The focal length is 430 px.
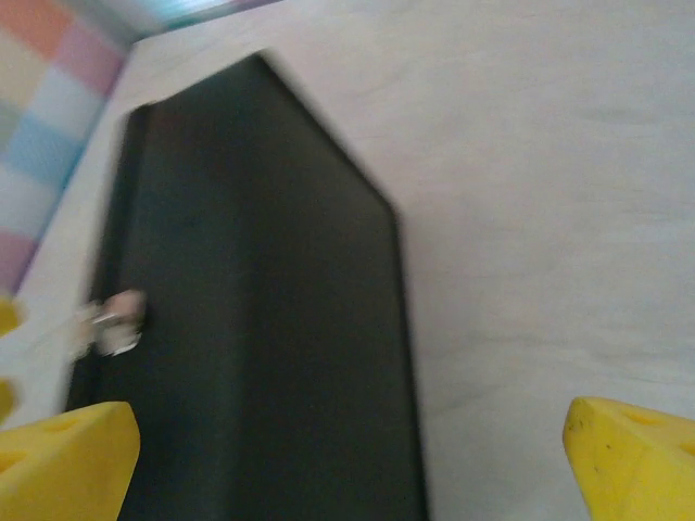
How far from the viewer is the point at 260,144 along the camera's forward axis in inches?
6.73

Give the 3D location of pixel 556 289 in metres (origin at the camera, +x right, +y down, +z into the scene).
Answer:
(0.128, 0.016, 0.254)

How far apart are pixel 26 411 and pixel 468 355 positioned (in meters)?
0.519

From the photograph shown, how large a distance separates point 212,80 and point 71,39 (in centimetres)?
66.2

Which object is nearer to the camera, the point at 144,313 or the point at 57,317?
the point at 144,313

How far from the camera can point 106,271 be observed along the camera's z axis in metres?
0.177

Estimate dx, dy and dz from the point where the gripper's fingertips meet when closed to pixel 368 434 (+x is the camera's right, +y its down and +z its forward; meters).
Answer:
(0.011, 0.046, 0.107)

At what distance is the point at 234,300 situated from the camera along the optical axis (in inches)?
5.59

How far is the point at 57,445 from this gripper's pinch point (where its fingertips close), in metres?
0.054

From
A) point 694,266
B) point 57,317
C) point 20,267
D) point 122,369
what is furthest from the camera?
point 20,267

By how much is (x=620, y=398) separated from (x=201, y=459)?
21.0 centimetres

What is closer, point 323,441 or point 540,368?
point 323,441

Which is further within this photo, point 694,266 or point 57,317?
point 57,317

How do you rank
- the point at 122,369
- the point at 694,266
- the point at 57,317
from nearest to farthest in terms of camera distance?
the point at 122,369, the point at 694,266, the point at 57,317

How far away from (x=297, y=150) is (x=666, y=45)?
25.4cm

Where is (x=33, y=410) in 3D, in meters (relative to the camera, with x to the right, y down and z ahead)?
(-0.358, 0.173, 0.489)

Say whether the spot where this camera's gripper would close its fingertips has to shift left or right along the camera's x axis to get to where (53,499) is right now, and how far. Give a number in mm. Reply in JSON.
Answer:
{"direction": "left", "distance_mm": 49}

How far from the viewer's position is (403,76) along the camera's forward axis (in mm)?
373

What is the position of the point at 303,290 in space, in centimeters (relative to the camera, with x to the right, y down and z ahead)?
(-1.6, 1.2, 17.6)

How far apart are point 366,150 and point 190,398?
10.97 inches

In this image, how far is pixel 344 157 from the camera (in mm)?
249

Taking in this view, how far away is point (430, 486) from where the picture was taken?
252 mm

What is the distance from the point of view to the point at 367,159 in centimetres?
36.2

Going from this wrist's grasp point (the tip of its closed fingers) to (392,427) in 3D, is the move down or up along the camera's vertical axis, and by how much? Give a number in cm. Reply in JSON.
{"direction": "down", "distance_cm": 5.3}

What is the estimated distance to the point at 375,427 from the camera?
0.208 meters

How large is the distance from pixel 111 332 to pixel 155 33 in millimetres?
710

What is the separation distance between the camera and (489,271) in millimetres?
278
